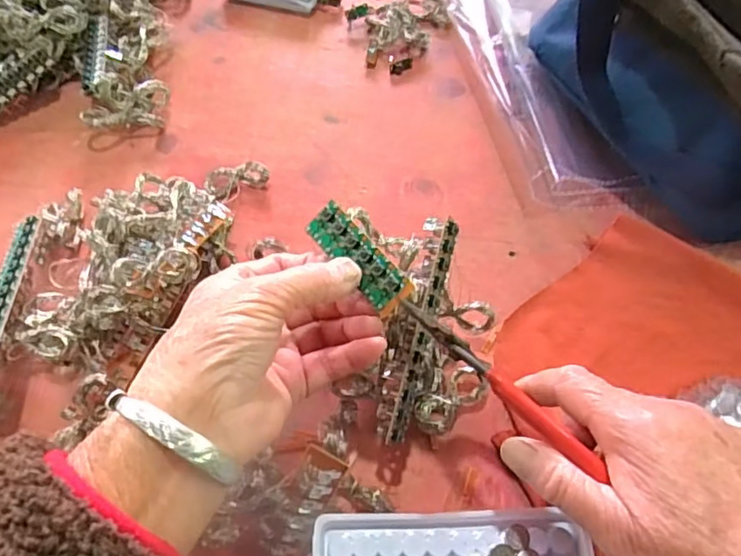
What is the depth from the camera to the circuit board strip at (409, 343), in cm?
30.3
